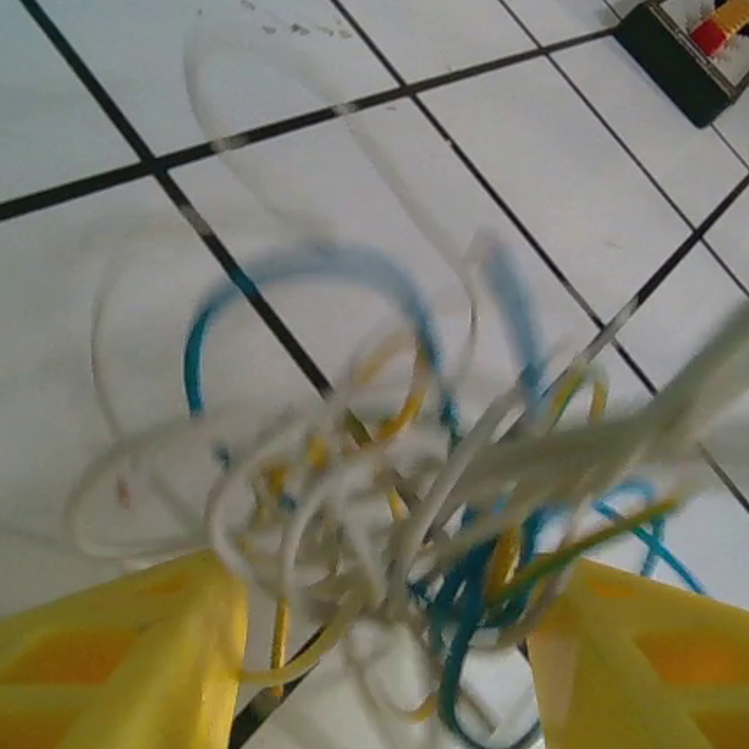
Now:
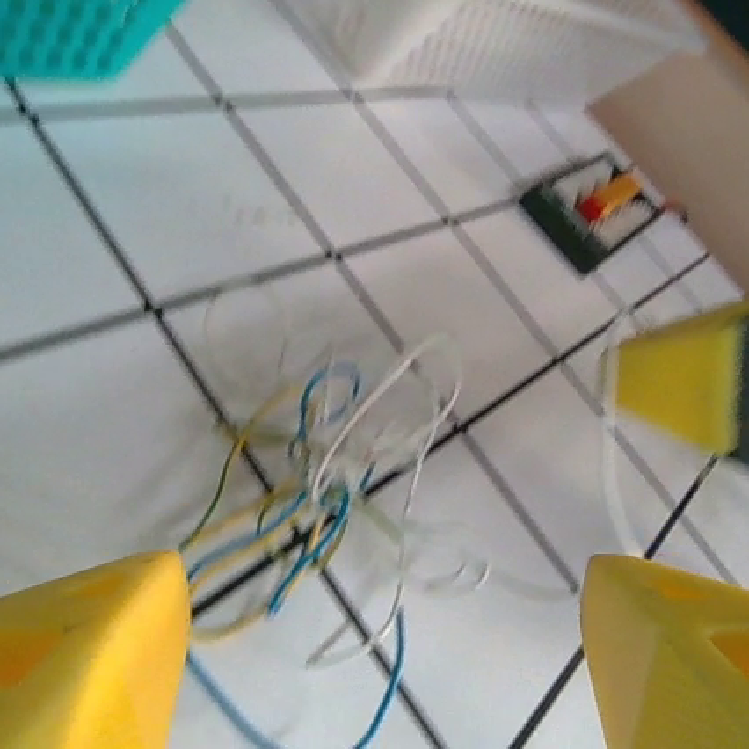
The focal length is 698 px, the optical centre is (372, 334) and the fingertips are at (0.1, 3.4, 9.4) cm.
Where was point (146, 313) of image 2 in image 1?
[144, 168]
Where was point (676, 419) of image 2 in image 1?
out of view
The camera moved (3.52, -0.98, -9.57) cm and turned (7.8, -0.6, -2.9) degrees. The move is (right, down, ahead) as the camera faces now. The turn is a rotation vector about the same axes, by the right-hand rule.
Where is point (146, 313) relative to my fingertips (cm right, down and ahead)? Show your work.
In image 1: (144, 168)
Lens distortion: small
Corrected for the turn = (144, 168) rotated by (-7.8, 0.6, 2.9) degrees = (163, 255)
Disparity in y = 255 − 313 = -58 px
Pixels from centre = 255 − 334 = -79 px
Depth = (focal length × move down − pixels from centre × move ahead) ÷ disparity = (698 × (-0.98) − (-79) × (-9.57)) ÷ (-58) = (-684.04 − 756.03) ÷ (-58) = -1440.07 ÷ (-58) = 24.8 cm
Right of the camera = (x − centre x) × depth ÷ focal length = (146 − 372) × 24.8 ÷ 698 = -8.0 cm
Down from the camera = (y − centre y) × depth ÷ focal length = (313 − 334) × 24.8 ÷ 698 = -0.7 cm
From the fingertips = (right, down, depth) − fingertips = (-8.0, -0.7, 24.8) − (0.1, 3.4, 9.4) = (-8.1, -4.1, 15.4) cm
Between the fingers? no
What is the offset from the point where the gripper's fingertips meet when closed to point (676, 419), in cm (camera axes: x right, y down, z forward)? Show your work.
In image 1: out of view, so can't triangulate
Depth by eye ≈ 18.0 cm
Right of the camera = (x − centre x) × depth ÷ focal length = (676 − 372) × 18.0 ÷ 698 = 7.8 cm
Down from the camera = (y − centre y) × depth ÷ focal length = (419 − 334) × 18.0 ÷ 698 = 2.2 cm
From the fingertips = (right, down, depth) − fingertips = (7.8, 2.2, 18.0) − (0.1, 3.4, 9.4) = (7.7, -1.2, 8.6) cm
Between the fingers? no
